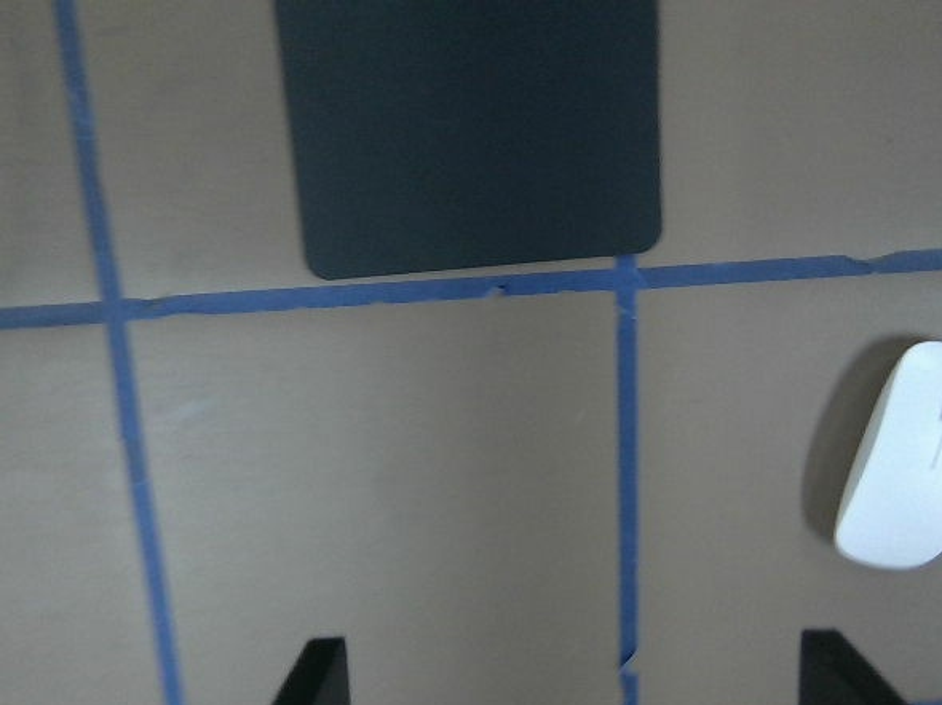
Measure how far the mouse at pixel (923, 455) is from the gripper's fingertips.
A. 25 cm B. 44 cm
A
